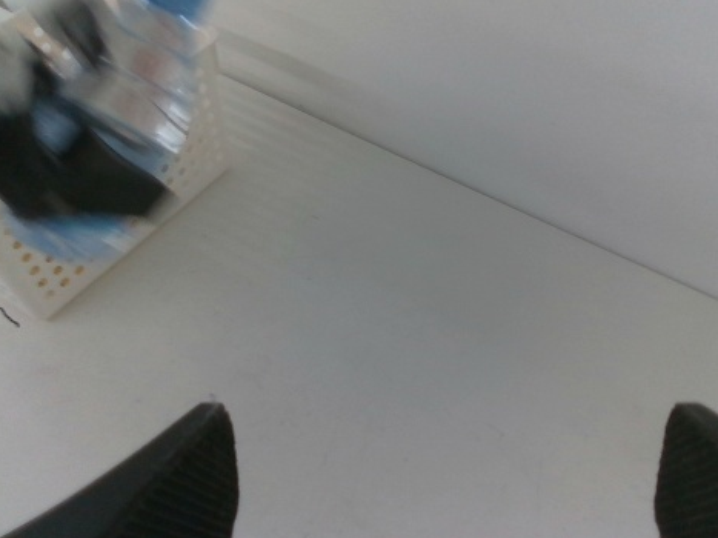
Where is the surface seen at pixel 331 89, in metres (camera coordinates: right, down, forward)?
(-0.028, -0.183, 0.716)

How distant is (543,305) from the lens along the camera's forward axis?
583mm

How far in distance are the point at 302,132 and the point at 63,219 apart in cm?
46.2

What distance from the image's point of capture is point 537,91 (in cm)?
55.4

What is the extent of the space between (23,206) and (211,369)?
0.27 metres

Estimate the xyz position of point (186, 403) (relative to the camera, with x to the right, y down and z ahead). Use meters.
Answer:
(-0.131, 0.103, 0.540)

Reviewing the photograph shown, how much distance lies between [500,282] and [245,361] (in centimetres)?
22.7

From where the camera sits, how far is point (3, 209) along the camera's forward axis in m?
0.50

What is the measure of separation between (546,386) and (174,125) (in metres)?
0.34

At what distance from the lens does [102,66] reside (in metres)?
0.32

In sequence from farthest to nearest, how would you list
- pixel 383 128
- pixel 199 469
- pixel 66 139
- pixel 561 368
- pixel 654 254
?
1. pixel 383 128
2. pixel 654 254
3. pixel 561 368
4. pixel 66 139
5. pixel 199 469

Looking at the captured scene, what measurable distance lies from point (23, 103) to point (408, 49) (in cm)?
38.1

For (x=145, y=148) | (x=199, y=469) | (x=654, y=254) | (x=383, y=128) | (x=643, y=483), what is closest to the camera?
(x=199, y=469)

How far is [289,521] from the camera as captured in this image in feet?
1.56

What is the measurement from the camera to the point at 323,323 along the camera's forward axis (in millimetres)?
582

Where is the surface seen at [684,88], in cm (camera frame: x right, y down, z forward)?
(22.7, -12.6, 47.4)

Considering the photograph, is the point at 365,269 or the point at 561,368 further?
the point at 365,269

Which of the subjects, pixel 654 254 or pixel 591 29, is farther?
pixel 654 254

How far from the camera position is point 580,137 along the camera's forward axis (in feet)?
1.83

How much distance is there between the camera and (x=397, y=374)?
0.55 metres

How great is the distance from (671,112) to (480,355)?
232mm

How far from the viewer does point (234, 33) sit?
0.76 m
